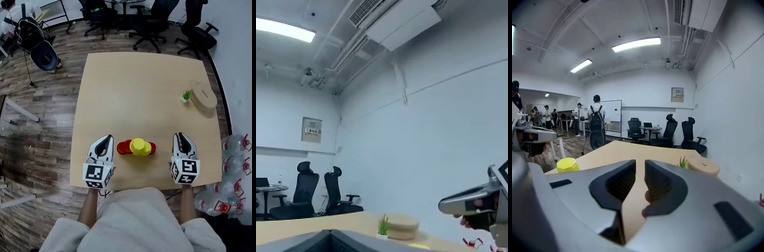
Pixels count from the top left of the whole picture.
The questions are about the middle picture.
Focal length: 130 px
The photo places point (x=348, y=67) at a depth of 284 centimetres.
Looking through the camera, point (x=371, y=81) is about 262 centimetres away.
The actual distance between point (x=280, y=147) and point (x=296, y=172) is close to 63 centimetres.
